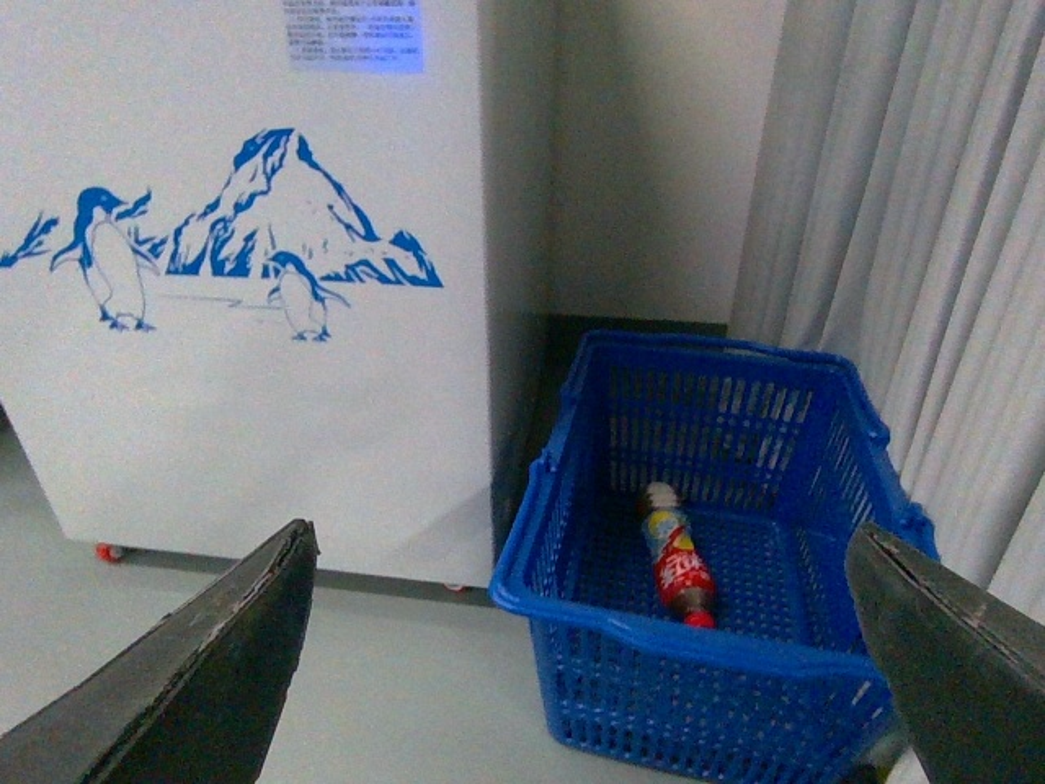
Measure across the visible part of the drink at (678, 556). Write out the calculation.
True span ≈ 5.3 cm
Endpoints: (653, 567), (696, 550)
Apparent span = √((696 - 653)² + (567 - 550)²) = 46 px
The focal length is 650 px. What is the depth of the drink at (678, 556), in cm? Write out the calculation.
Depth = focal length · true span / apparent span = 650 · 5.3 / 46 = 74.9 cm
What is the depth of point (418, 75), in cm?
45.2
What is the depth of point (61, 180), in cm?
51.8
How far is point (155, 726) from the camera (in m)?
0.064
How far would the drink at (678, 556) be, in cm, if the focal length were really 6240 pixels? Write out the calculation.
Depth = focal length · true span / apparent span = 6240 · 5.3 / 46 = 719.0 cm
